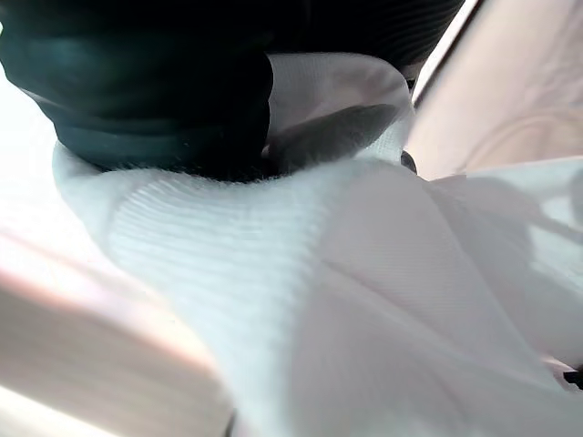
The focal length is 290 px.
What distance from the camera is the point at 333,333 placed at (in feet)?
0.20

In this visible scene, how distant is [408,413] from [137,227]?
6.9cm

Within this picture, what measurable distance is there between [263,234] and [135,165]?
31 millimetres

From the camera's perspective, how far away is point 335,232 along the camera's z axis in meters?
0.06

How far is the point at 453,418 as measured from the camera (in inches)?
2.56

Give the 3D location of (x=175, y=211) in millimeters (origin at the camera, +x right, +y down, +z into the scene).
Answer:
(-21, -4, 60)

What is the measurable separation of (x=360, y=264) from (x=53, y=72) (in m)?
0.07

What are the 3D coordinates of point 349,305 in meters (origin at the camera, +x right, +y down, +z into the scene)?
(0.016, 0.017, 0.067)

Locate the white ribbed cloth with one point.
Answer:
(364, 301)

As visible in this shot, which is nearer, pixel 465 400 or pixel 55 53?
pixel 55 53

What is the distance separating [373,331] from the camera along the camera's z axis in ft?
0.22

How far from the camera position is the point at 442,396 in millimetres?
67

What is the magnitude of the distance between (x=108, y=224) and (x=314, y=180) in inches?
1.81

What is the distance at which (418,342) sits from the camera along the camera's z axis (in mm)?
70

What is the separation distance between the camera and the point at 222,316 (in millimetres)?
57

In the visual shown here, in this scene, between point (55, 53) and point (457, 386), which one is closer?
point (55, 53)

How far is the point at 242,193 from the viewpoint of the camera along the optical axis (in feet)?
0.22

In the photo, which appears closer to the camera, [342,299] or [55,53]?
[55,53]
